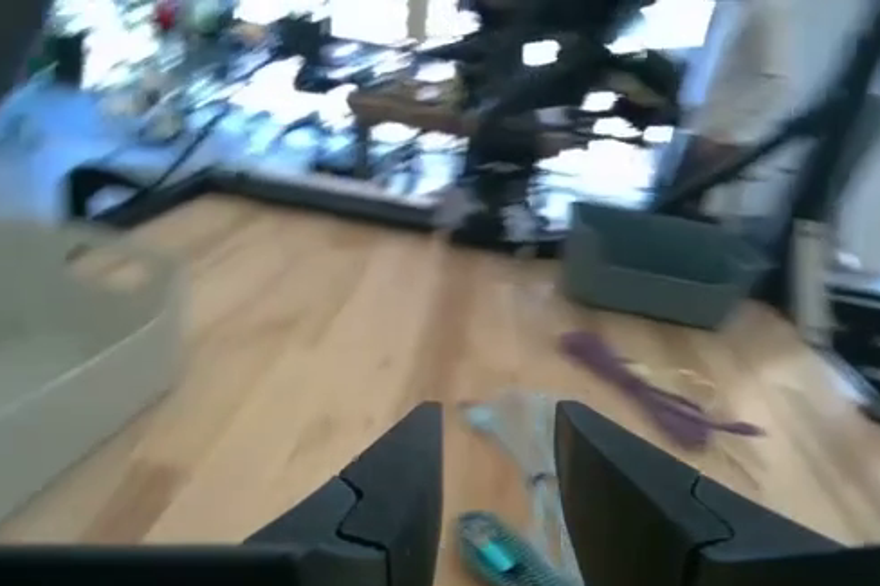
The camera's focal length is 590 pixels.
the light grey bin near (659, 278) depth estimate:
58.7 cm
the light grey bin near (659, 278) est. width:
18.6 cm
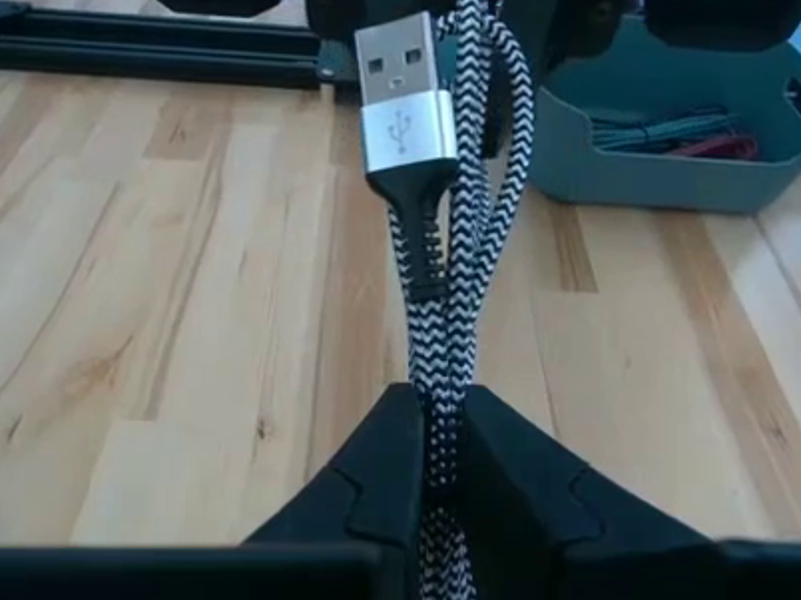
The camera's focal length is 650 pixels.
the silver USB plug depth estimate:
11.0 cm
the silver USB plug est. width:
1.3 cm
